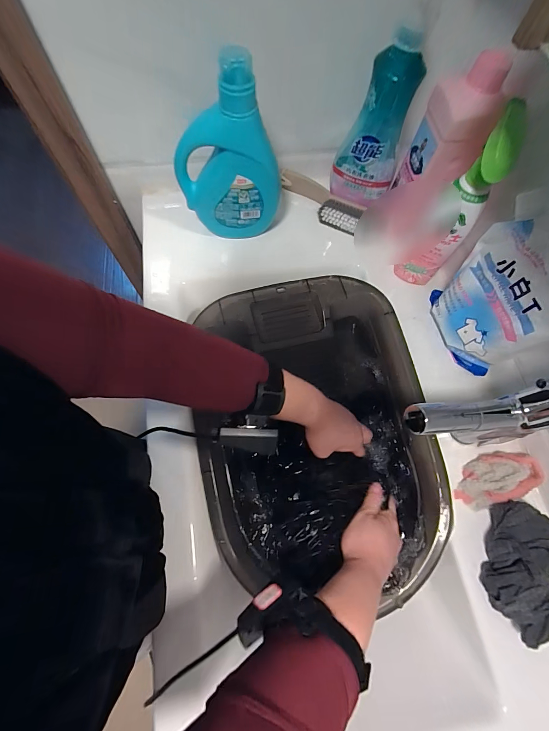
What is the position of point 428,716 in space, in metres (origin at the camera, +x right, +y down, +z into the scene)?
(0.178, 0.404, 0.353)

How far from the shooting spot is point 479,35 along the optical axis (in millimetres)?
454

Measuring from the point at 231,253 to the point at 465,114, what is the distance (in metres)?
0.38

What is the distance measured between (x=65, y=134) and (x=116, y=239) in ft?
0.64

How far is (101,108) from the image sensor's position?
551 millimetres

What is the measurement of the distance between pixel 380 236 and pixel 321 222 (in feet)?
0.36

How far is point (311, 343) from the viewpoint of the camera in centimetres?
48.9

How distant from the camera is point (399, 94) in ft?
1.36

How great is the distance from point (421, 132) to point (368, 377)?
361mm

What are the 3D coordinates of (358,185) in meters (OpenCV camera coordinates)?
(0.143, -0.304, 0.519)

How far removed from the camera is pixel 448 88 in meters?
0.40

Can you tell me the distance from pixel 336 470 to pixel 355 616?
16.2cm

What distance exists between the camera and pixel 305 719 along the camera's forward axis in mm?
201

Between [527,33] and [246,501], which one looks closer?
[527,33]

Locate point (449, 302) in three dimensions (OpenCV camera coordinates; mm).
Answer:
(263, -95, 461)

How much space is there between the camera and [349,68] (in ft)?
1.79

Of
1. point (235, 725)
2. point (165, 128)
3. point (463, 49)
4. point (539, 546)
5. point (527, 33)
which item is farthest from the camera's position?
point (165, 128)

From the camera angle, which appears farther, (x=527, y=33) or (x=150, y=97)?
(x=150, y=97)

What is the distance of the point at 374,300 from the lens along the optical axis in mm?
504

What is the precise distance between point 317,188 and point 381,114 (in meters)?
0.15

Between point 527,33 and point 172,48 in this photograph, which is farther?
point 172,48

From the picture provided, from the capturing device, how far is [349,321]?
0.55 metres

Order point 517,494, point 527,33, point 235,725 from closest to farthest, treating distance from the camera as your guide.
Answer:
point 235,725 < point 527,33 < point 517,494
